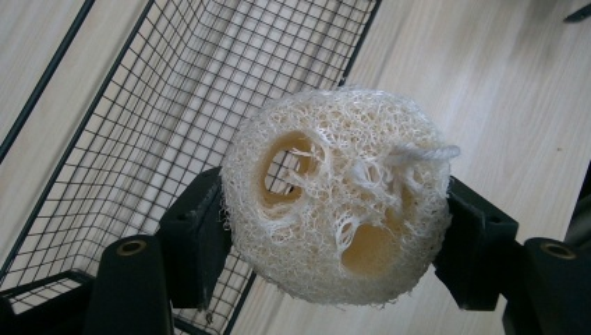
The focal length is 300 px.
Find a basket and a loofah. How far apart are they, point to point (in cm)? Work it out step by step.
Basket: at (218, 55), depth: about 28.4 cm
Loofah: at (338, 235), depth: about 7.6 cm
Offset across the image: about 14.9 cm
Depth offset = 28.4 - 7.6 = 20.8 cm
Total distance = sqrt(offset across the image^2 + depth offset^2) = sqrt(14.9^2 + 20.8^2) = 25.6 cm
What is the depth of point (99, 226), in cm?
26.6
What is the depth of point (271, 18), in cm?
28.8
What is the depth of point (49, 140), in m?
0.274
